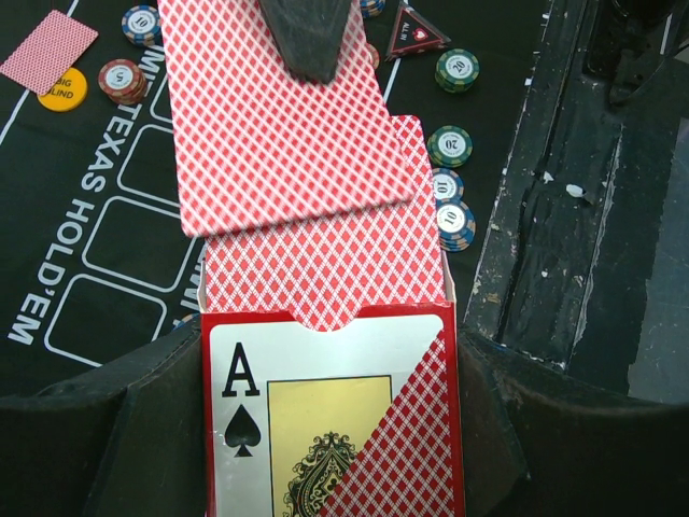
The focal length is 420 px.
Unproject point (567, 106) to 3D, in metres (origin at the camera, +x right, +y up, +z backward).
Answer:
(0.238, 0.160, -0.429)

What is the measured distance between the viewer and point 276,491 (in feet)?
0.33

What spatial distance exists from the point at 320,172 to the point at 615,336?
37.8 centimetres

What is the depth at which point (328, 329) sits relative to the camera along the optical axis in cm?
10.6

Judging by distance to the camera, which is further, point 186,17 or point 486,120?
point 486,120

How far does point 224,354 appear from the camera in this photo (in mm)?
104

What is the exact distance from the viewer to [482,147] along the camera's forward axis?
1.357 feet

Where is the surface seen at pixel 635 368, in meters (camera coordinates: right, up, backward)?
(0.268, -0.096, -0.372)

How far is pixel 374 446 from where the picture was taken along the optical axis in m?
0.10

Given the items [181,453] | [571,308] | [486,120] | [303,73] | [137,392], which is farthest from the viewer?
[486,120]

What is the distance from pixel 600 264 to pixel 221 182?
0.39 m

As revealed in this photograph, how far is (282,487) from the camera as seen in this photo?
0.10 metres

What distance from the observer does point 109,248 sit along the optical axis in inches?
15.20

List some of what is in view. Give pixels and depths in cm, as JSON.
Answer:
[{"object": "orange chip", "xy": [65, 92], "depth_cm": 41.5}, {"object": "red card box", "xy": [328, 410], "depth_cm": 10.3}, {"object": "red-backed playing card", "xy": [275, 119], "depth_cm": 12.3}]

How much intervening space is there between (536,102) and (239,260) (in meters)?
0.42

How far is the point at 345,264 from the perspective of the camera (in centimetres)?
11.1

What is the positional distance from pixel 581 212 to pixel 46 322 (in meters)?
0.51

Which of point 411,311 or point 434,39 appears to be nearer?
point 411,311
